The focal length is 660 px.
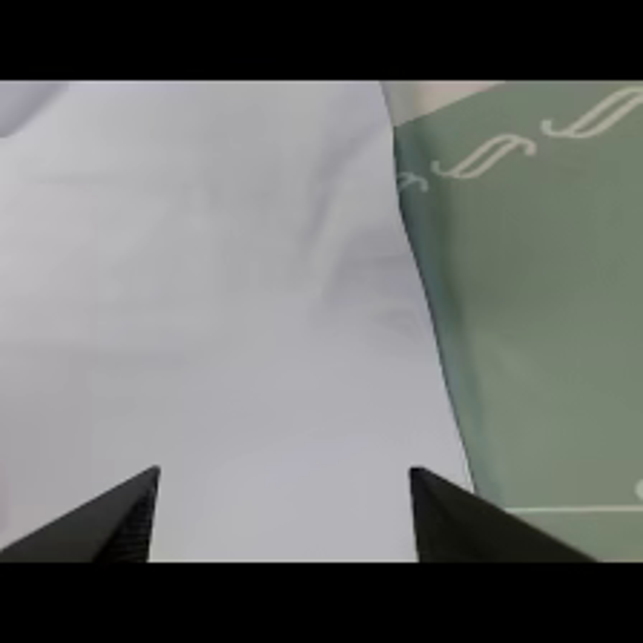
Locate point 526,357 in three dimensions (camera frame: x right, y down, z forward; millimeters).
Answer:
(84, 0, 224)

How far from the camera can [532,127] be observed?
0.205 m

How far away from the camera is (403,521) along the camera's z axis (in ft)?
0.880

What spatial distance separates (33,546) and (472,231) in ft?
0.550

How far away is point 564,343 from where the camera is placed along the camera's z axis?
216 millimetres

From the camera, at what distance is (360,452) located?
27.3 centimetres

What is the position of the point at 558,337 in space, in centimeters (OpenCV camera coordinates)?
(9.2, -0.7, 21.6)

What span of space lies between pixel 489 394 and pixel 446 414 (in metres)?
0.019

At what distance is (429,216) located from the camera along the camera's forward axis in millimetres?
232

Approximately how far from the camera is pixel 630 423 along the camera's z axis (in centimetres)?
21.0

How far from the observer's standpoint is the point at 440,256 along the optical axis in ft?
0.767

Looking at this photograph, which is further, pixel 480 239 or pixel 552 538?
pixel 480 239

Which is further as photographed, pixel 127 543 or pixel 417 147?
pixel 417 147

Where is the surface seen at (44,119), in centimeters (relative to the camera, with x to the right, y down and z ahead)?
(-12.0, -12.2, 33.7)

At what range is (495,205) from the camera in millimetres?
217

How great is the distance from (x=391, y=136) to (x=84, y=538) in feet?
0.560

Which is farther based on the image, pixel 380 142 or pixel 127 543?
pixel 380 142

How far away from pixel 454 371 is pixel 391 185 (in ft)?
0.236

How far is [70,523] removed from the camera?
0.149 m

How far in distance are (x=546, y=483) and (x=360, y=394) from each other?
7.7cm
